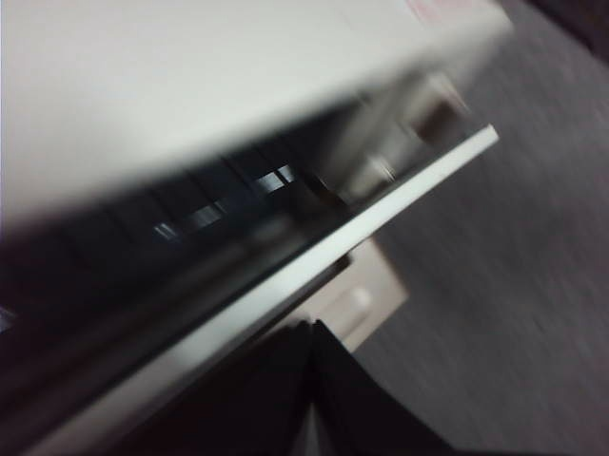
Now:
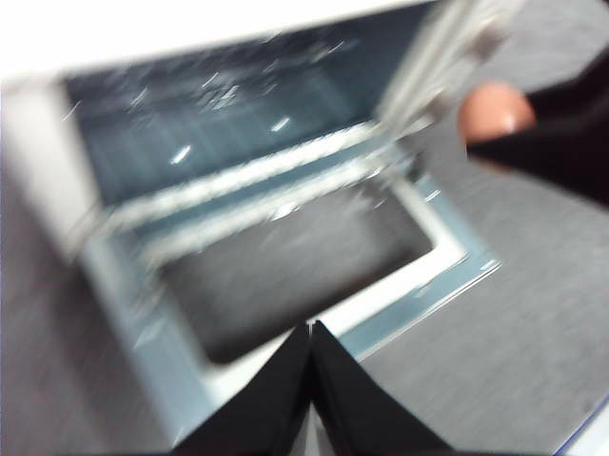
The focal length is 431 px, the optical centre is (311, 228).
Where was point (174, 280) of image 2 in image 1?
out of view
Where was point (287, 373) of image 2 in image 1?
on the gripper
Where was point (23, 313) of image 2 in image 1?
out of view
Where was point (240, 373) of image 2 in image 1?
out of view
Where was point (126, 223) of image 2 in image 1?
out of view
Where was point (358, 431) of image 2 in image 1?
on the gripper
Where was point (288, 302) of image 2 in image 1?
out of view
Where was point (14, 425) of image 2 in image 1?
out of view
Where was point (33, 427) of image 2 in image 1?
out of view
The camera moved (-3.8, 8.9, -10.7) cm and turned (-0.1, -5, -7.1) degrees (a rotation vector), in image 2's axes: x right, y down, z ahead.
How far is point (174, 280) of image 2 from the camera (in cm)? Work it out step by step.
Same point in image 1: out of view, so can't triangulate
Depth by eye ≈ 34.6 cm
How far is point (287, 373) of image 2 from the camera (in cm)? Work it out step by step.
Same point in image 1: it moves with the camera, so can't triangulate
Depth by eye ≈ 9.1 cm
